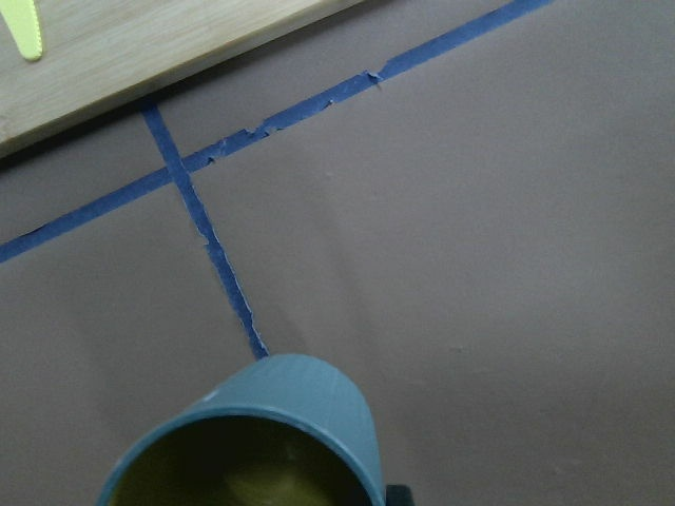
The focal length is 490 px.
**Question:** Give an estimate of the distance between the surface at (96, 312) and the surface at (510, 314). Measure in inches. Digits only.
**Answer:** 9.7

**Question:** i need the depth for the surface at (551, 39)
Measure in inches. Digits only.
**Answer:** 11.0

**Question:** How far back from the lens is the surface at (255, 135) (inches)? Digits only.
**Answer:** 11.3

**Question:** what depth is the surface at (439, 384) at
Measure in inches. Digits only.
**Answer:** 11.3

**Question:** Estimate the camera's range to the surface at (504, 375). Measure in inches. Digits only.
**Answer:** 11.3

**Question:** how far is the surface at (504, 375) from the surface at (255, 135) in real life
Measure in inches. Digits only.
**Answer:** 8.0

